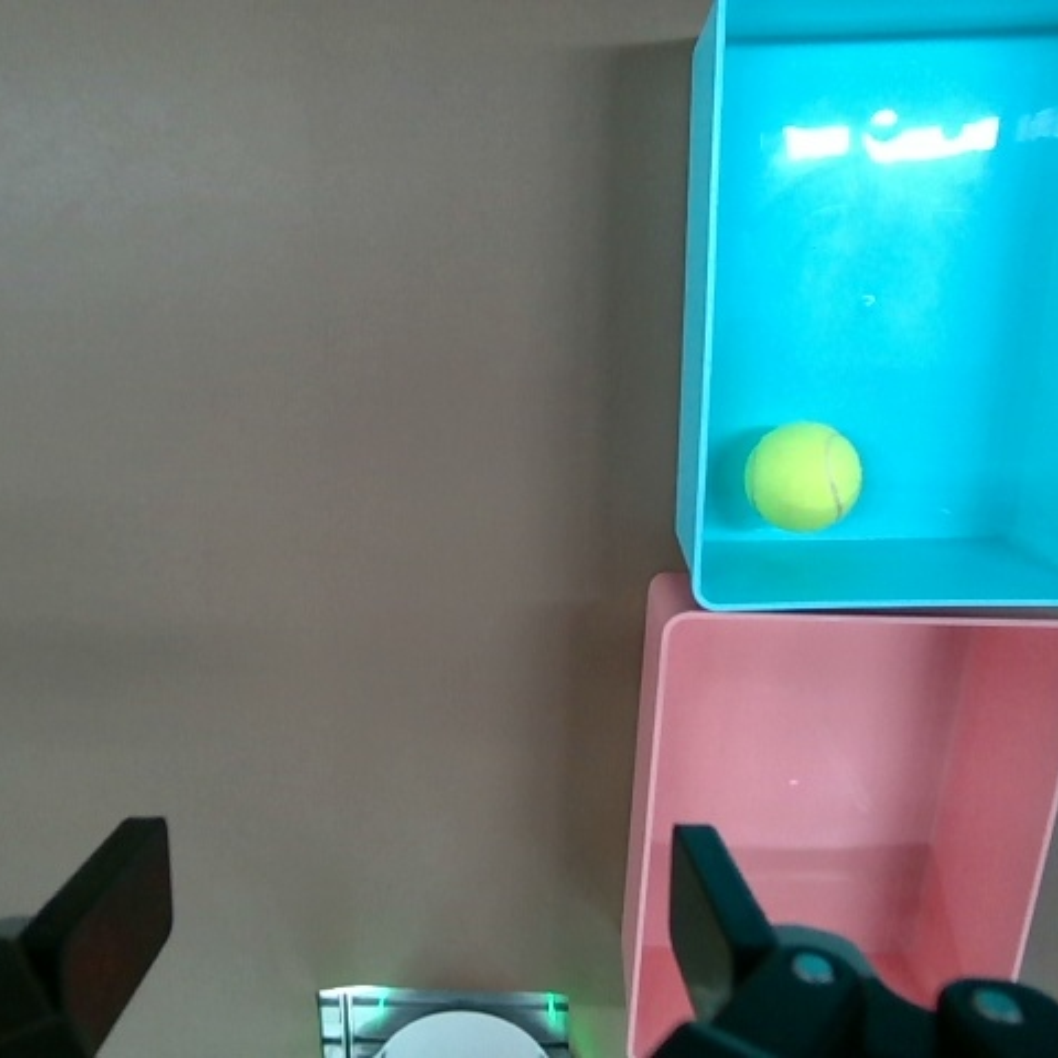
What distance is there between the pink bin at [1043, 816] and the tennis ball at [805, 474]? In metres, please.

0.237 m

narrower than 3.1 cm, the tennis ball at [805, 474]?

no

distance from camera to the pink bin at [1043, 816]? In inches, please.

18.7 in

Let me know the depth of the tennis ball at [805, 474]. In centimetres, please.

46.6 cm

